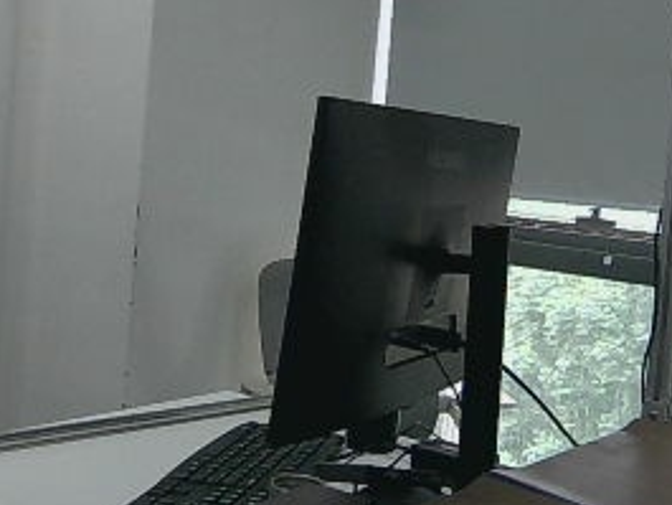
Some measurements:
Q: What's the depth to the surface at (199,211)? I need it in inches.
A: The surface at (199,211) sits about 101.0 in away.
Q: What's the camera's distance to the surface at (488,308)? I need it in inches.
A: Close to 48.8 in.
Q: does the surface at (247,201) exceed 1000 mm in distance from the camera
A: Yes
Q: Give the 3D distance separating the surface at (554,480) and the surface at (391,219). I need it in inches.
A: Somewhere around 11.7 in.
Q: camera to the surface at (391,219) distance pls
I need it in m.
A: The depth is 1.169 m.
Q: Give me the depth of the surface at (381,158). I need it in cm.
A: Maybe 112.8 cm.
